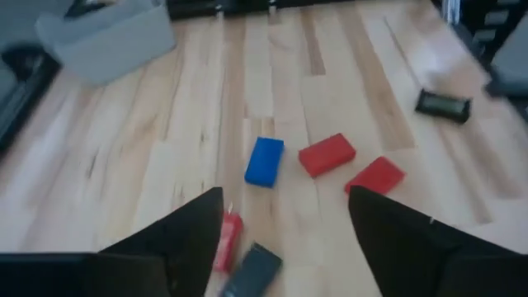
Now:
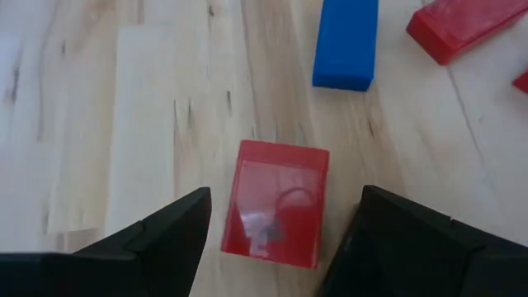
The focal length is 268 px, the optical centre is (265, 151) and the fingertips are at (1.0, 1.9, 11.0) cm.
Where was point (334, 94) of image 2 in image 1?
[256, 189]
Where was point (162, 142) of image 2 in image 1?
[165, 205]
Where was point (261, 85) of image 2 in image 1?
[220, 180]
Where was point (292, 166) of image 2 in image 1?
[227, 222]
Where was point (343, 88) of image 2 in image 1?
[262, 186]
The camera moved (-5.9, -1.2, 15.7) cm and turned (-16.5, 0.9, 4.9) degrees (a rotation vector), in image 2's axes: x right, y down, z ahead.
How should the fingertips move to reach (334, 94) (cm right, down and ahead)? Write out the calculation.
Match in image 1: (256, 189)
Lens distortion: small
With the camera's turn undone = (256, 189) rotated by (16.5, -0.9, -4.9) degrees = (252, 112)
Shift in x = 252 − 334 = -82 px
Pixels from centre = 252 − 265 = -13 px
Depth = (focal length × move right − pixels from centre × move ahead) / shift = (268 × (-5.9) − (-13) × 15.7) / (-82) = (-1581.2 − (-204.1)) / (-82) = -1377.1 / (-82) = 16.8 cm
Right of the camera = (x − centre x) × depth / focal length = (334 − 265) × 16.8 / 268 = 4.3 cm
Down from the camera = (y − centre y) × depth / focal length = (94 − 151) × 16.8 / 268 = -3.6 cm
From the fingertips = (right, down, depth) − fingertips = (4.3, -3.6, 16.8) − (1.0, 1.9, 11.0) = (3.3, -5.5, 5.8) cm
Between the fingers? no
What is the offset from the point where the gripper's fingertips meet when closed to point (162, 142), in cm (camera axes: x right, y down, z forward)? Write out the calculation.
Match in image 1: (165, 205)
Lens distortion: small
With the camera's turn undone = (165, 205) rotated by (16.5, -0.9, -4.9) degrees = (164, 136)
Shift in y = 136 − 142 = -6 px, too small to triangulate
Estimated depth ≈ 16.9 cm
Right of the camera = (x − centre x) × depth / focal length = (162 − 265) × 16.9 / 268 = -6.5 cm
Down from the camera = (y − centre y) × depth / focal length = (142 − 151) × 16.9 / 268 = -0.6 cm
From the fingertips = (right, down, depth) − fingertips = (-6.5, -0.6, 16.9) − (1.0, 1.9, 11.0) = (-7.5, -2.5, 5.9) cm
Between the fingers? no
